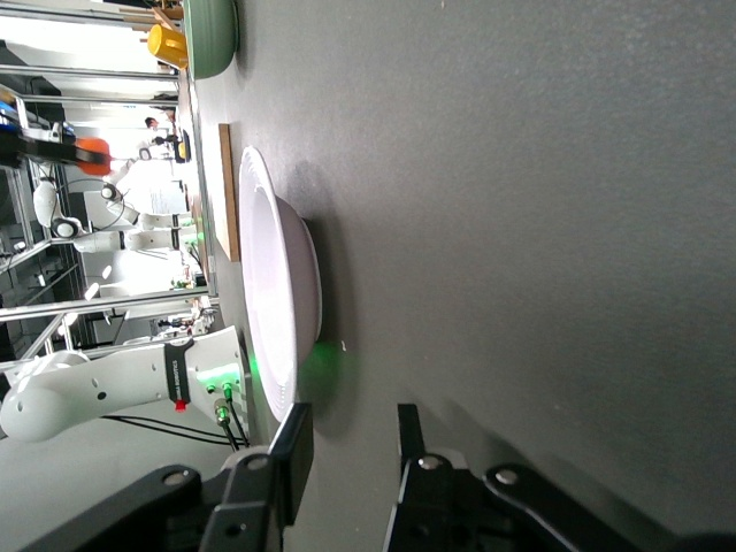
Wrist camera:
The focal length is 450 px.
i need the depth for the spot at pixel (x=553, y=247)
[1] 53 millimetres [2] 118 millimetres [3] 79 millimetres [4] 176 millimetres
2
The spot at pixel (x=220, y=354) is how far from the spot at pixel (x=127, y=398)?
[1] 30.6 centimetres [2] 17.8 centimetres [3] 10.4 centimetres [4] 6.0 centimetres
2
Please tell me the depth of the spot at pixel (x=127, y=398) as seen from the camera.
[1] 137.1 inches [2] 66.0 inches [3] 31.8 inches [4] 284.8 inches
3
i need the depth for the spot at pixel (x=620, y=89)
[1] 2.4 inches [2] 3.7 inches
2
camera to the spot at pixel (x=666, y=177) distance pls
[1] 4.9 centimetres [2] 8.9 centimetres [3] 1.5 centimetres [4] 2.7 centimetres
2
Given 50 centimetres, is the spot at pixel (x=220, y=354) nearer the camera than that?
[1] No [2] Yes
1
